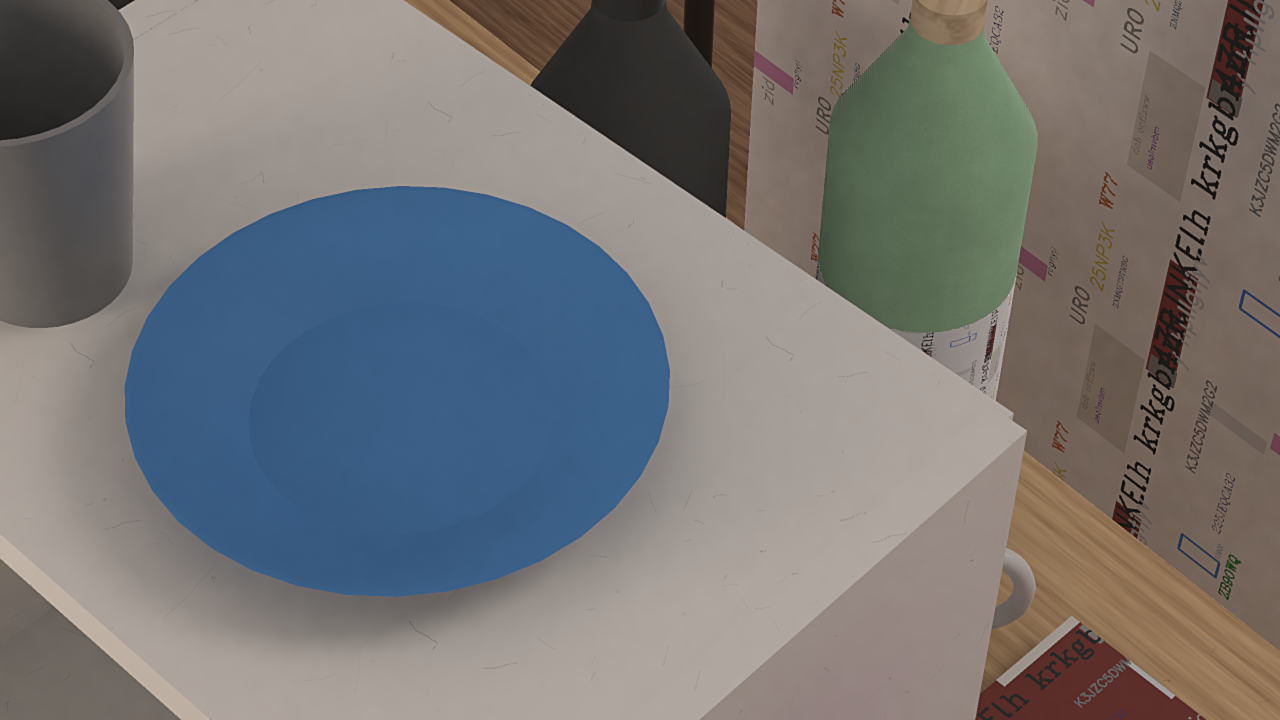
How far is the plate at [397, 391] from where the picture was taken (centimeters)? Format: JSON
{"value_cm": 99}

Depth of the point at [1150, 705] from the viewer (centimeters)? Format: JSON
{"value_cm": 125}

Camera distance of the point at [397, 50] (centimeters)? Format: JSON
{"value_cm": 111}

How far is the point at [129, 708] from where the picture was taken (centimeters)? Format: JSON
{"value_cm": 125}

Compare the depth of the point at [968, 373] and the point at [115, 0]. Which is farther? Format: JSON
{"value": "point at [115, 0]"}

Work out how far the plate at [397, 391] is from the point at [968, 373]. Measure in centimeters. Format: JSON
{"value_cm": 35}

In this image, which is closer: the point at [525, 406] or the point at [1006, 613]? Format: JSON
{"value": "point at [525, 406]"}

